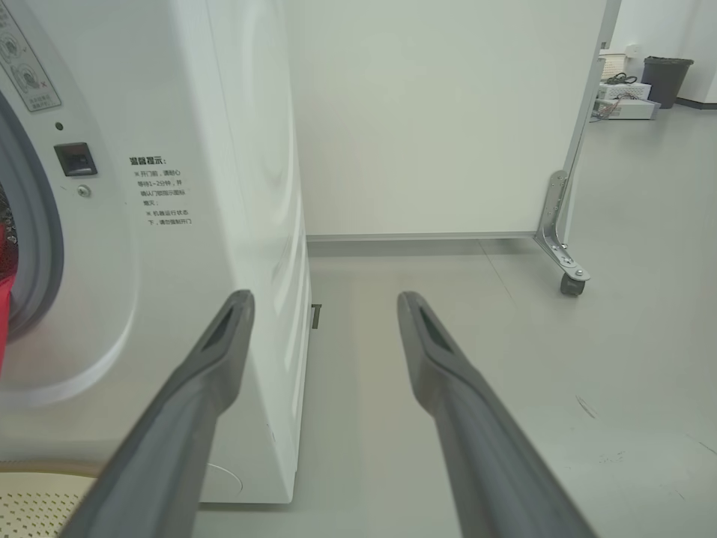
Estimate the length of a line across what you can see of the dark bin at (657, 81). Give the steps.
Physical size: about 32.7 cm
Opposite edges: (641, 79), (681, 84)
Apparent size = sqrt((681 - 641)^2 + (84 - 79)^2) = 40 px
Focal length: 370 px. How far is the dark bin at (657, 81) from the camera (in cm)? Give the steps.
Distance from the camera = focal length * physical size / apparent size = 370 * 32.7 / 40 = 302.5 cm
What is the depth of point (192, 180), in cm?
22.6
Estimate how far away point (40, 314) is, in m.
0.317
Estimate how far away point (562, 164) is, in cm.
85.7
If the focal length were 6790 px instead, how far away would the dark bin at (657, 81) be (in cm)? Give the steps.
Distance from the camera = focal length * physical size / apparent size = 6790 * 32.7 / 40 = 5550.8 cm
